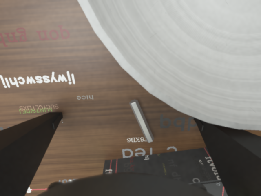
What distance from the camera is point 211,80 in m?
0.085

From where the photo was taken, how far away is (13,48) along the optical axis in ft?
0.321

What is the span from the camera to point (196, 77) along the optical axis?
8.3 centimetres

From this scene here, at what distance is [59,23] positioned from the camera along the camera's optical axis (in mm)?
93

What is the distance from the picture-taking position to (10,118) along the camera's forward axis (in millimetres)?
117

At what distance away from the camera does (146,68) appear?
0.070 m

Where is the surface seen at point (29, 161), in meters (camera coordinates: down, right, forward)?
(0.029, -0.047, 0.078)

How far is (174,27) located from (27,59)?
86 mm

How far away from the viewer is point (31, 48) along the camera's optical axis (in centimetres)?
9.8

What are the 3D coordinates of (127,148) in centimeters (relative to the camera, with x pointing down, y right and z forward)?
(3.9, -0.2, 12.9)

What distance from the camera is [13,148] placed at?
0.067 meters

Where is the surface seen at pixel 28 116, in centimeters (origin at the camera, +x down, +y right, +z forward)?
(1.3, -7.1, 11.6)

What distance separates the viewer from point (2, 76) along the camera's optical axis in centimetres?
10.5
